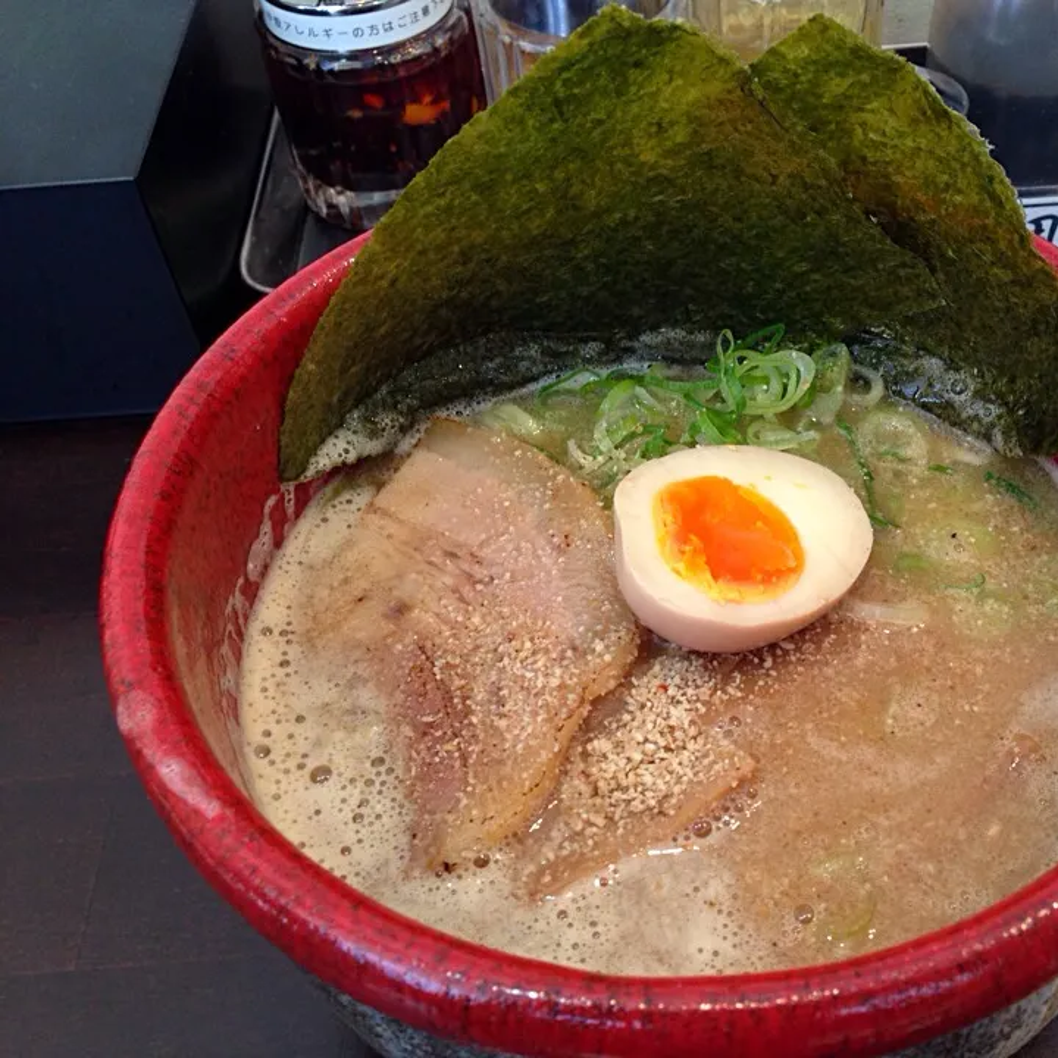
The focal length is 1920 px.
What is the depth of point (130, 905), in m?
0.406
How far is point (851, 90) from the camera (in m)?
0.380
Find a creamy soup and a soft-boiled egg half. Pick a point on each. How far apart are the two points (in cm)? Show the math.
Creamy soup: pixel (726, 745), depth ~ 36.8 cm
Soft-boiled egg half: pixel (736, 545), depth ~ 38.3 cm
Offset across the image ~ 3.8 cm
Depth offset = 38.3 - 36.8 = 1.5 cm
Distance = sqrt(offset across the image**2 + depth offset**2) = sqrt(3.8**2 + 1.5**2) = 4.1 cm
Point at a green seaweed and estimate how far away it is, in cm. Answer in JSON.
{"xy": [949, 228], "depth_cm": 39.0}
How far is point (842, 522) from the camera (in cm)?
39.1
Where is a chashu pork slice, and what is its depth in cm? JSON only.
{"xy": [476, 626], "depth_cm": 38.7}
